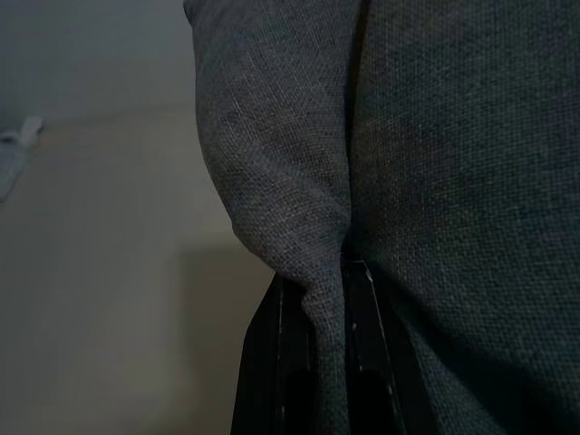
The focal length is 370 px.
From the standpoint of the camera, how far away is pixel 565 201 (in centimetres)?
6.6

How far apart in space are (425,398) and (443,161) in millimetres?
46

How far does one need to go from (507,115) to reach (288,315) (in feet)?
0.188

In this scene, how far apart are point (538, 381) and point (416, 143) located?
52 mm

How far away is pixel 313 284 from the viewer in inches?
2.91

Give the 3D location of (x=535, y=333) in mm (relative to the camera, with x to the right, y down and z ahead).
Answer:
(44, 21, 67)

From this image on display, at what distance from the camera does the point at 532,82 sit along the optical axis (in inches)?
2.78

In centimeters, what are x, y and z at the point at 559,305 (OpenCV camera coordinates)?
(4.8, 1.6, 6.5)

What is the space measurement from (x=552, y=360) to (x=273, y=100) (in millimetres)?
76

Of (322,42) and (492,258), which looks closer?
(492,258)

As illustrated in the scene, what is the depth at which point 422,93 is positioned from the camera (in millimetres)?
80

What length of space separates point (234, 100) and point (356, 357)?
0.062 m

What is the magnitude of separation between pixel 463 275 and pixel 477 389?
0.025 m

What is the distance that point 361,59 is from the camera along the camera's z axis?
0.306 ft

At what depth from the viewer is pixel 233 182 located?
8.2cm

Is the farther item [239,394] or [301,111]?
[301,111]

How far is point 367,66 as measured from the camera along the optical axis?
8.9 centimetres

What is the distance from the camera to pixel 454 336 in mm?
75

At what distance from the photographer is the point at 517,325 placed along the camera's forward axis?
2.69 inches

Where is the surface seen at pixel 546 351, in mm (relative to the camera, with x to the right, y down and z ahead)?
(46, 24, 66)
